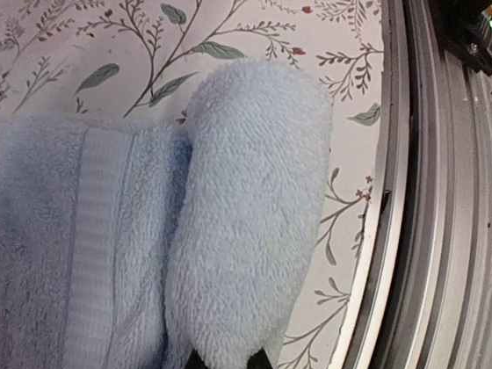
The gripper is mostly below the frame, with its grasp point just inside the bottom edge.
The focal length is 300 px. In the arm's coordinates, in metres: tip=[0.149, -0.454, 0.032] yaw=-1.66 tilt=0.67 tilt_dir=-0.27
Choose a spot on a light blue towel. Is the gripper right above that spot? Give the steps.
Light blue towel: pixel (116, 248)
Going straight down, the gripper lands at: (219, 340)
Error right in the image ≈ -0.042 m
Error up in the image ≈ 0.038 m
Image right, in the arm's axes = (cos(yaw), sin(yaw)) = (cos(-1.66), sin(-1.66)) = (-0.089, -0.996)
Image up, in the arm's axes = (-sin(yaw), cos(yaw)) = (0.996, -0.089)
Move = error right × image right + error up × image up = -0.042 × (-0.089, -0.996) + 0.038 × (0.996, -0.089) = (0.042, 0.038) m
Target = tip + move = (0.149, -0.454) + (0.042, 0.038) = (0.191, -0.416) m
Length of the move = √(0.042² + 0.038²) = 0.057 m
Lined up (within 0.02 m)? 0.057 ≥ 0.02, so no
